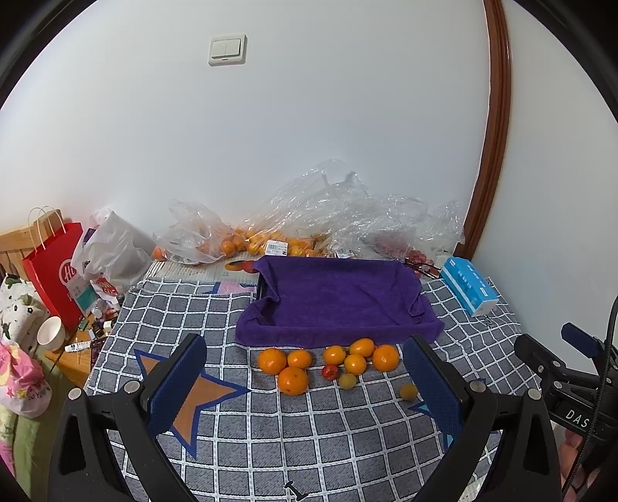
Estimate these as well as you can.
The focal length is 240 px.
further back: the spot at <177, 368> or the spot at <160, 262>	the spot at <160, 262>
spatial distance the spot at <121, 274> to the spot at <285, 363>	50.2 cm
distance between the spot at <373, 250> and the spot at <306, 263>	17.7 cm
nearer of the spot at <285, 363> and the spot at <373, 250>	the spot at <285, 363>
the spot at <255, 212> depth (from camera)	57.2 cm
depth to the spot at <121, 274>	49.1 cm
